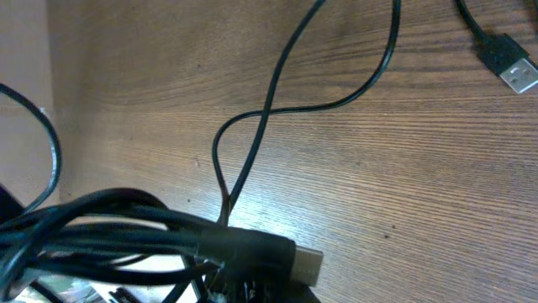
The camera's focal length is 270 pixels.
### For this image, determine the depth of the metal connector at [519, 76].
A) 0.139 meters B) 0.066 meters
A)

### Sideways move to line up with the metal connector at [519, 76], please.
A) right 0.130 meters B) left 0.130 meters
A)

### In the wrist camera's image, what's the vertical gap between the metal connector at [519, 76] and the gripper's pointing direction?
A) up 0.048 meters B) down 0.048 meters
A)

